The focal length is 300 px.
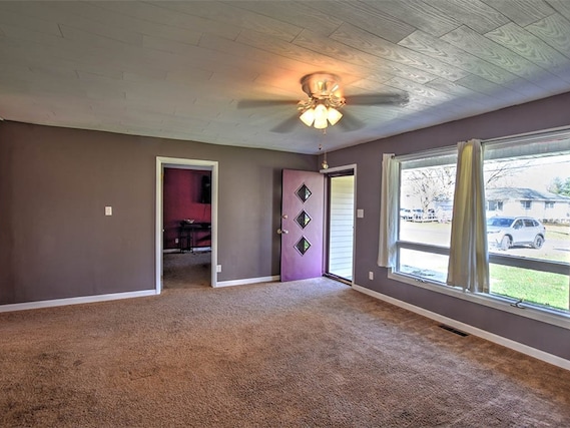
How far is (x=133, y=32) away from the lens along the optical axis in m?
1.69

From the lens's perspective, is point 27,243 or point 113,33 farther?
point 27,243

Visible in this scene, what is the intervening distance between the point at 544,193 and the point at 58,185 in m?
5.42

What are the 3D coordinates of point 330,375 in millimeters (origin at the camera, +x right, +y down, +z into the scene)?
(356, 1281, 2398)

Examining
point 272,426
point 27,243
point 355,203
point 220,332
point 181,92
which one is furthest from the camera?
point 355,203

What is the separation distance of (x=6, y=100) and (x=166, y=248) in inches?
232

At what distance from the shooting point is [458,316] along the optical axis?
3.38 meters

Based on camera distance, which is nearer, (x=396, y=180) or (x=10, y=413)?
(x=10, y=413)

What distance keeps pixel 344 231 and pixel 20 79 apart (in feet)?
16.5

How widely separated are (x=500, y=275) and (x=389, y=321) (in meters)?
1.24

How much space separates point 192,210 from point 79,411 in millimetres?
7110

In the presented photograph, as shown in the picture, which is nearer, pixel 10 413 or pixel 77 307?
pixel 10 413

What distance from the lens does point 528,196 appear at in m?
2.89

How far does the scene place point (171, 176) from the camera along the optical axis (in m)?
8.41

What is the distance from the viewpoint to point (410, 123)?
3.58 m

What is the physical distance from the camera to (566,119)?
256 cm

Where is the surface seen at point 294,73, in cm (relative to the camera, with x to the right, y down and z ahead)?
(6, -102, 220)

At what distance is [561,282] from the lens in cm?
266

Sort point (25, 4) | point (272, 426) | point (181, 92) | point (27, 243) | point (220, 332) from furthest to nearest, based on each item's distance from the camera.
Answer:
point (27, 243) > point (220, 332) > point (181, 92) > point (272, 426) > point (25, 4)

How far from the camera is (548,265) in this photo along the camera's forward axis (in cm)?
273

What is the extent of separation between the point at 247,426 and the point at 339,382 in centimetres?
79

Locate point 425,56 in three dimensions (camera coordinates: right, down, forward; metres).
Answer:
(0.91, -1.02, 1.98)

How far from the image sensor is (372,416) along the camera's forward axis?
194cm
